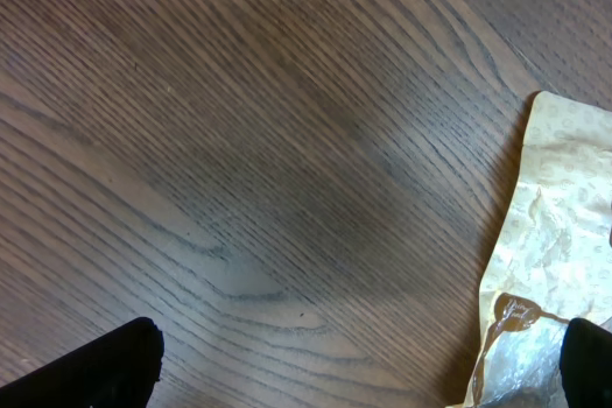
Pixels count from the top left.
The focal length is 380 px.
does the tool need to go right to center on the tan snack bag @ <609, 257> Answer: yes
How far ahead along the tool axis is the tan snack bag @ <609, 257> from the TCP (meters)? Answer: 0.097 m
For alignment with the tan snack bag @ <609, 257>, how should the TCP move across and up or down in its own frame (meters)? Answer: 0.135 m right and 0.040 m down
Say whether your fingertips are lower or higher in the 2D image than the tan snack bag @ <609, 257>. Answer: lower
